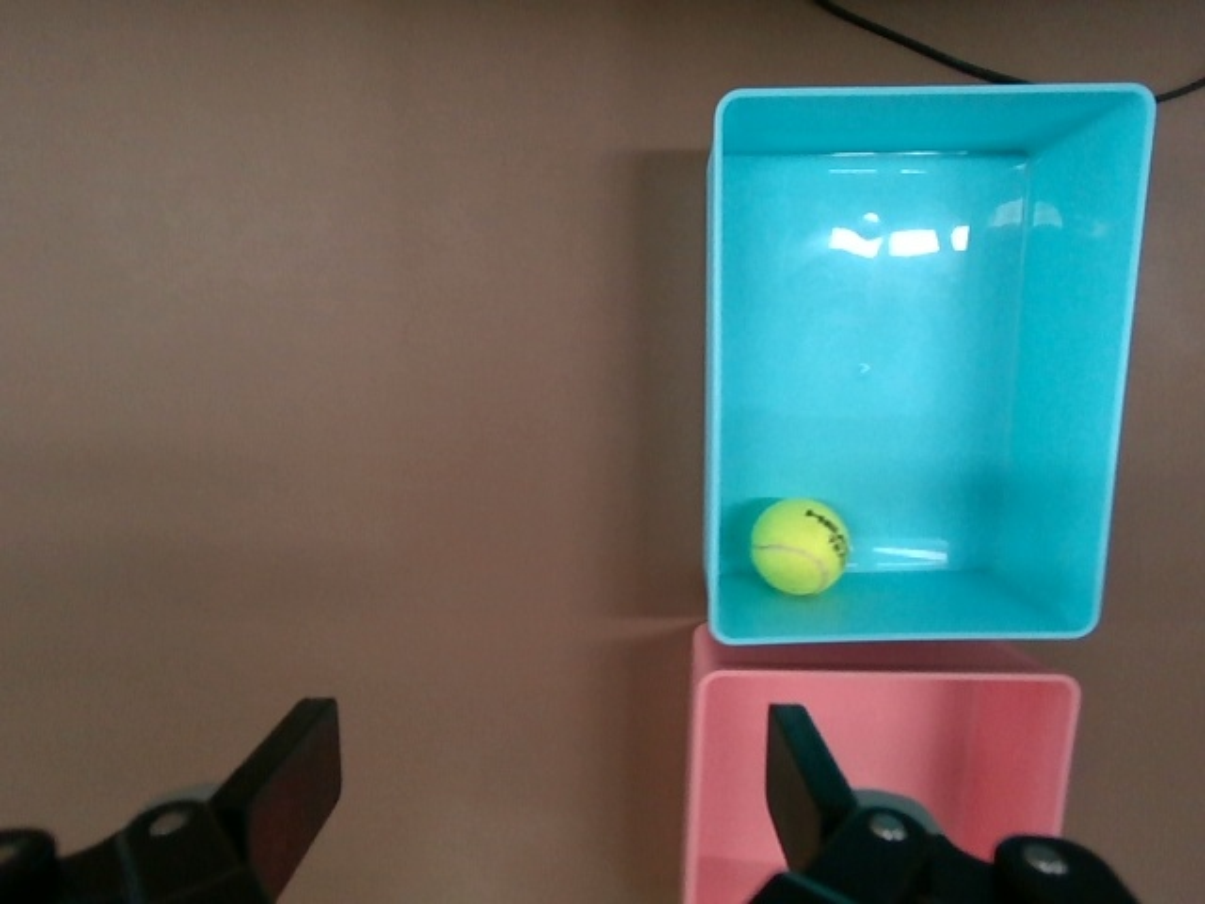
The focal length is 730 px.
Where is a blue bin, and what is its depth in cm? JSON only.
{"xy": [923, 249], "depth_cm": 49.7}
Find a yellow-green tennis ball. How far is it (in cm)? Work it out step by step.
Position in the image: (801, 537)
Edge pixels: (752, 547), (848, 547)
Size in pixels = 848 − 752 = 96 px
Real size ≈ 6.4 cm
Distance = focal length × real size / size in pixels = 730 × 6.4 / 96 = 48.7 cm
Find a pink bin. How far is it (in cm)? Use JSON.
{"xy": [955, 726], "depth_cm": 55.3}
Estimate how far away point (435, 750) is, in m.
0.550
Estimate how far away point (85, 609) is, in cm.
53.0
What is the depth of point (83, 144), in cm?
48.0
